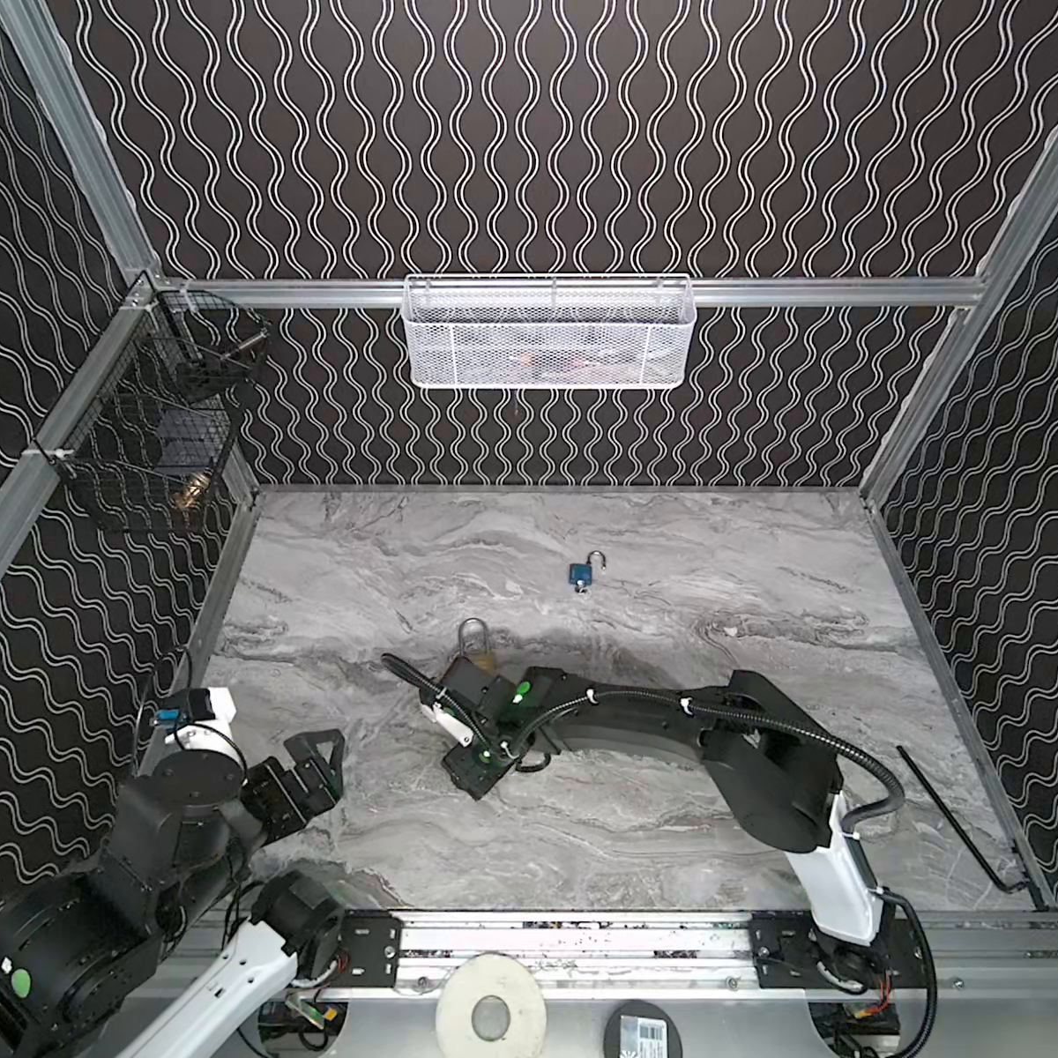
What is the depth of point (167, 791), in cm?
42.2
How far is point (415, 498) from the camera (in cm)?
121.6
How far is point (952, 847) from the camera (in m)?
0.836
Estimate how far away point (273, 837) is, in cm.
54.6
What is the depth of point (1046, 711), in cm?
83.5
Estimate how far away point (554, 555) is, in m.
1.132
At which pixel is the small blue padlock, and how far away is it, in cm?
(579, 573), 109.0 cm
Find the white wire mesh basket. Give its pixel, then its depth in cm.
(501, 336), 61.6 cm
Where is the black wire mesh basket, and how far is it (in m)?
(148, 447), 0.956 m
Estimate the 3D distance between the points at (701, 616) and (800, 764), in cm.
53.1
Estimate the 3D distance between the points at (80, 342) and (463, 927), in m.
0.860
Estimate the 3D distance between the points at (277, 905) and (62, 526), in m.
0.505
